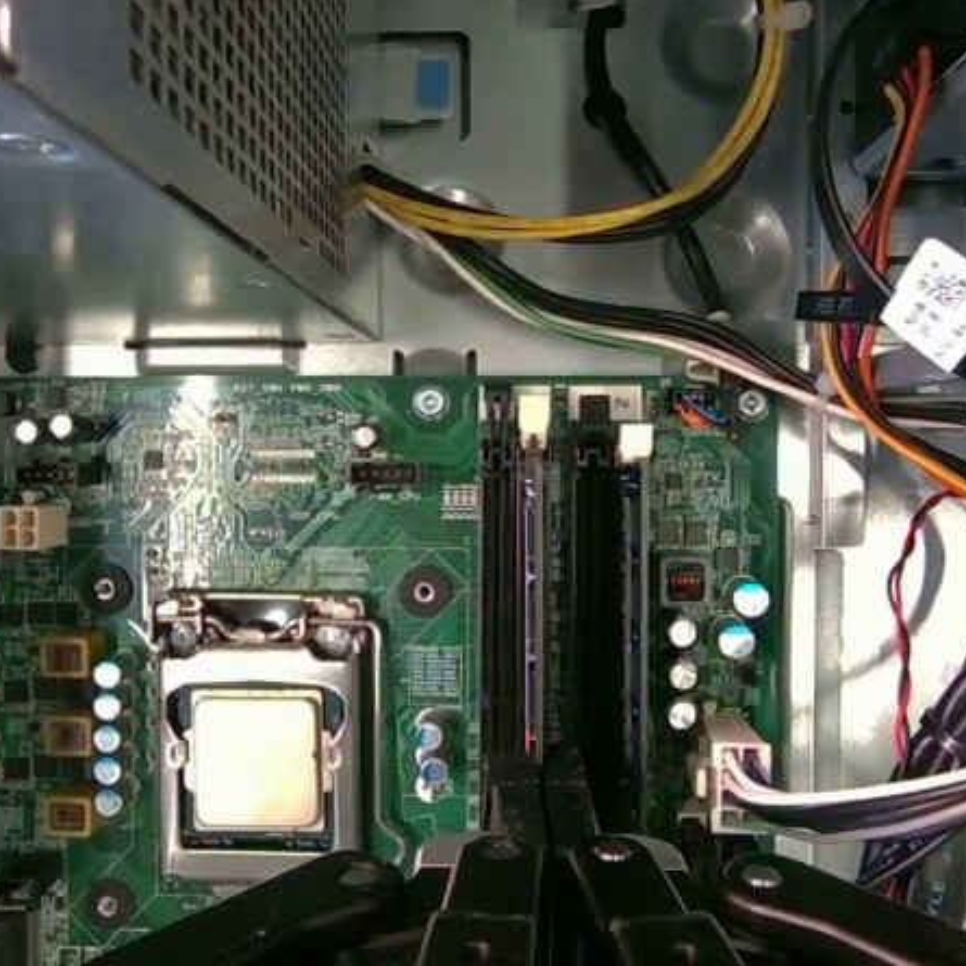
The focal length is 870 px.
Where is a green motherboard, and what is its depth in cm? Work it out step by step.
Pixel: (1, 532)
Edge pixels: (290, 378), (290, 854)
Apparent size = 854 − 378 = 476 px
Actual size ≈ 10.8 cm
Distance from the camera = focal length × actual size ÷ apparent size = 870 × 10.8 ÷ 476 = 19.7 cm
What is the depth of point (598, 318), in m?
0.194
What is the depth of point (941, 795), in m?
0.133
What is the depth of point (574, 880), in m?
0.104
